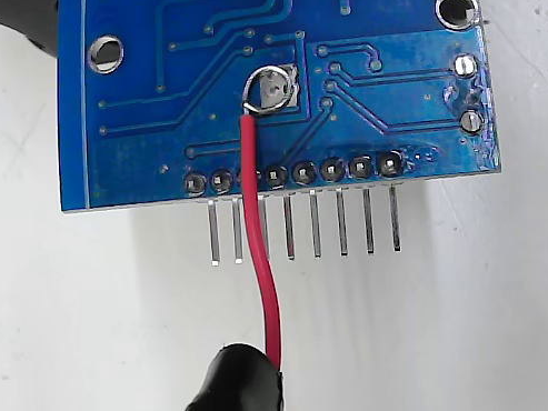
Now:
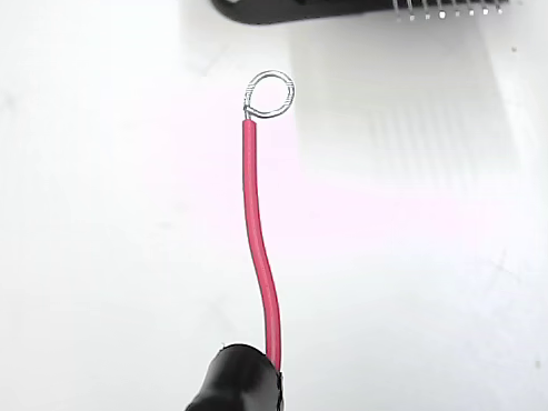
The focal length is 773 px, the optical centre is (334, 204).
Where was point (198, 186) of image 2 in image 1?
[29, 329]
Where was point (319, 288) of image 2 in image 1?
out of view
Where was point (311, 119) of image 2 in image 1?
[156, 240]
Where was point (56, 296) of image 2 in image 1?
out of view
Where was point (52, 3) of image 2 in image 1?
out of view
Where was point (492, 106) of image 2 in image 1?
[417, 229]
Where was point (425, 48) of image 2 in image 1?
hidden
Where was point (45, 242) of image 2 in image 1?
out of view
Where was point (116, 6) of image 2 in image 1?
out of view
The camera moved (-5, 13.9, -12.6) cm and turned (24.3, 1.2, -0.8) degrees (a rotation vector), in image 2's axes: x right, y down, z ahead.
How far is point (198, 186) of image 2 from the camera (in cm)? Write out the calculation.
Match in image 1: (29, 329)
Lens distortion: too large to triangulate
Depth ≈ 31.9 cm
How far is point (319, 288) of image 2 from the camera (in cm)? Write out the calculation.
Match in image 1: out of view, so can't triangulate
Depth ≈ 29.2 cm
